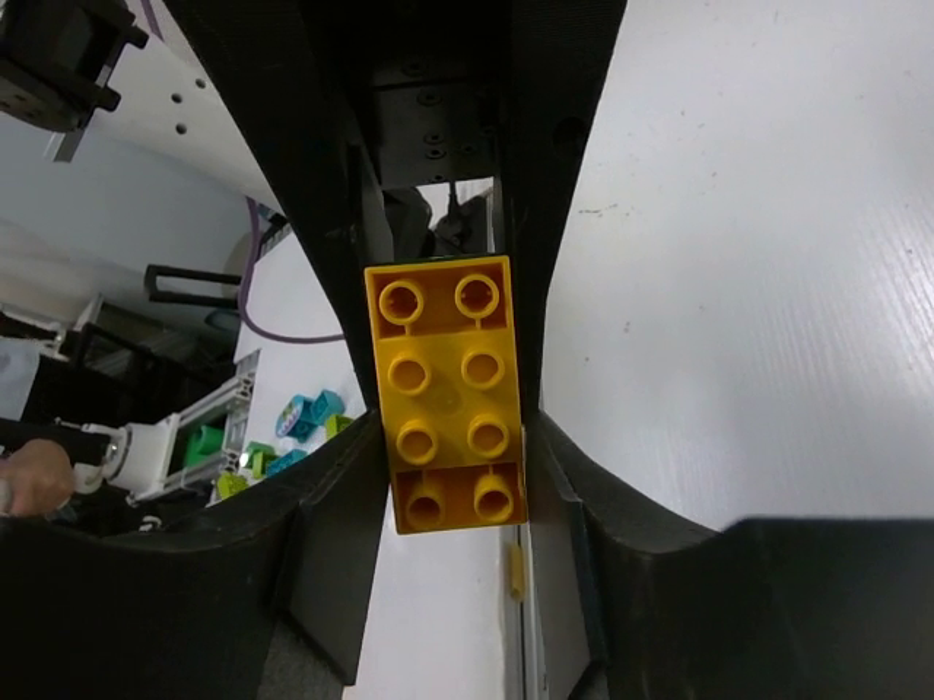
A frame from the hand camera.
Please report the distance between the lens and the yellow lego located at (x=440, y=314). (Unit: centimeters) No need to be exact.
~13 centimeters
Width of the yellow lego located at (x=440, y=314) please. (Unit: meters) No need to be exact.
~0.03 meters
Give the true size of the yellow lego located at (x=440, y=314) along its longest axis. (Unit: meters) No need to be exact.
~0.06 meters
